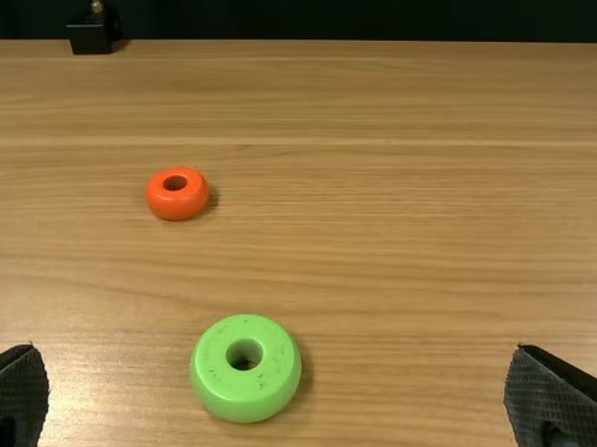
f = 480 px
The z-distance from the camera to pixel 158,82 is 487 millimetres.
The z-distance from the camera to pixel 497,221 is 337 millimetres.
The z-distance from the camera to pixel 550,152 is 404 millimetres.
The z-distance from the camera to pixel 241,45 is 561 millimetres.
The z-distance from the camera to pixel 495,77 is 510 millimetres.
